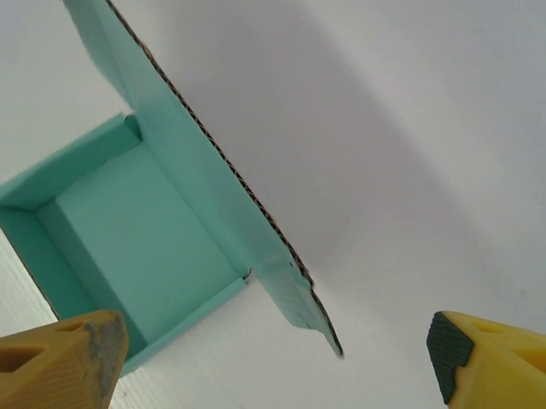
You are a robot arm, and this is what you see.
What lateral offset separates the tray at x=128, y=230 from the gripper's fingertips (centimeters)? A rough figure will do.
Laterally, the tray at x=128, y=230 lies away from the gripper tips by 12 centimetres left.
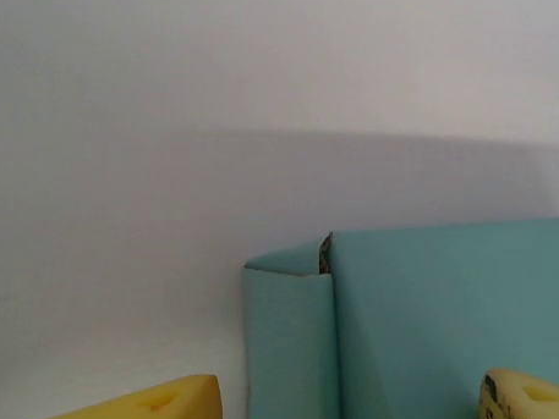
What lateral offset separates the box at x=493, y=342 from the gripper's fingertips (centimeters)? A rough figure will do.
Laterally, the box at x=493, y=342 lies away from the gripper tips by 3 centimetres right.
